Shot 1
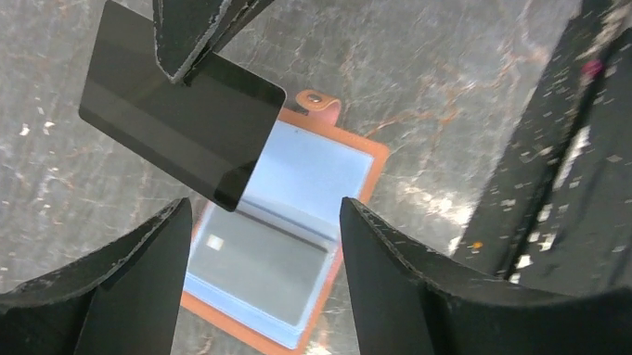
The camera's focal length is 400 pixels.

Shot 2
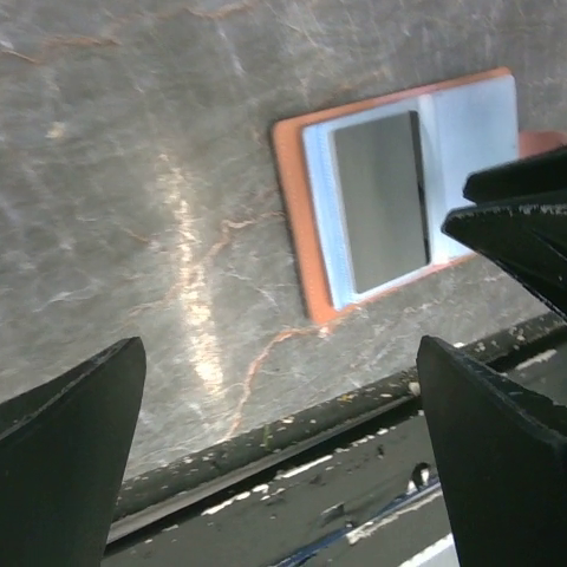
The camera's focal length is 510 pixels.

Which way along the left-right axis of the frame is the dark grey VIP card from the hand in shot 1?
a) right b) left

b

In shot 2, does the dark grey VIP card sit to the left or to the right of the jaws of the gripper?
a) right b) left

a

